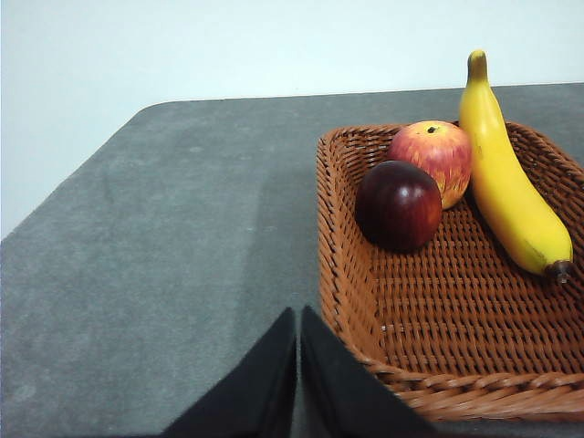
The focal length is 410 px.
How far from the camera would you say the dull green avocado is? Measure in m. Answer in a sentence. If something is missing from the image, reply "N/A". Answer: N/A
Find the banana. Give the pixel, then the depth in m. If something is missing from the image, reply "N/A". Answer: (508,187), 0.315 meters
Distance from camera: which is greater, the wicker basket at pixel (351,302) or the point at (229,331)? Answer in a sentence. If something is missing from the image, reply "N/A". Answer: The more distant is the point at (229,331).
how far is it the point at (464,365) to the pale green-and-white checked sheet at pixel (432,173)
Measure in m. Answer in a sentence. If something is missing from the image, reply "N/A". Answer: N/A
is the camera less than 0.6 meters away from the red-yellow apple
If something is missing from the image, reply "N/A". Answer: yes
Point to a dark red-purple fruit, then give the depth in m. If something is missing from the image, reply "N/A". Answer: (399,205), 0.289 meters
